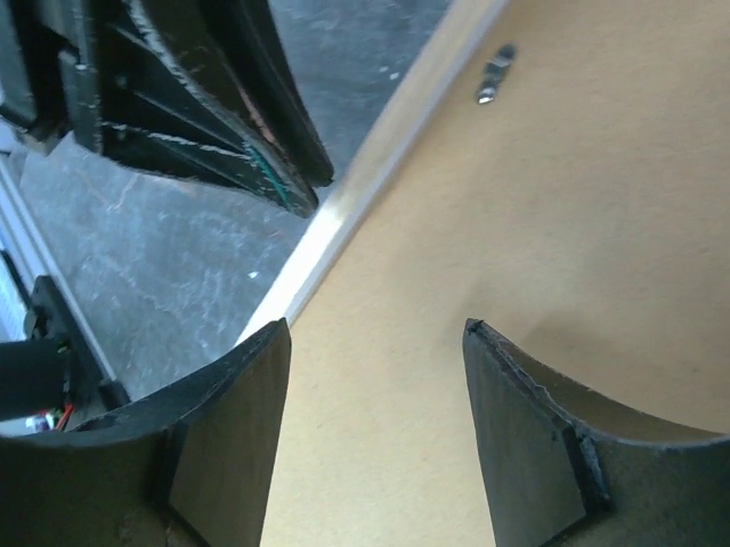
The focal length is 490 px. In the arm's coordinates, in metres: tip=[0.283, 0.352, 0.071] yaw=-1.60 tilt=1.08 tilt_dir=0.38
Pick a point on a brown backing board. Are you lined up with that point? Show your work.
Brown backing board: pixel (619, 211)
Going straight down, the gripper lands at: (465, 323)
Gap right in the image ~ 0.058 m
Gap up in the image ~ 0.039 m
Image right, in the arm's axes = (cos(yaw), sin(yaw)) = (cos(-1.60), sin(-1.60)) = (-0.029, -1.000)
Image up, in the arm's axes = (-sin(yaw), cos(yaw)) = (1.000, -0.029)
Move = gap right * image right + gap up * image up = 0.058 * (-0.029, -1.000) + 0.039 * (1.000, -0.029) = (0.037, -0.059) m
Goal = tip + move = (0.283, 0.352) + (0.037, -0.059) = (0.320, 0.293) m
Distance to move = sqrt(0.037**2 + (-0.059)**2) = 0.070 m
Lined up (within 0.02 m)? 0.070 >= 0.02, so no
